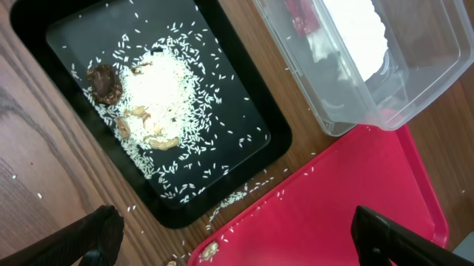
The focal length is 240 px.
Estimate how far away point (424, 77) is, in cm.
32.9
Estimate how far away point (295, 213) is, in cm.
34.9
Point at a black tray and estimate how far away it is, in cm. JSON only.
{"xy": [53, 14], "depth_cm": 24.5}
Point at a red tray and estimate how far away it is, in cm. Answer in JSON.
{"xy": [290, 231], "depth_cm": 34.7}
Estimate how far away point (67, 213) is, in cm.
26.6
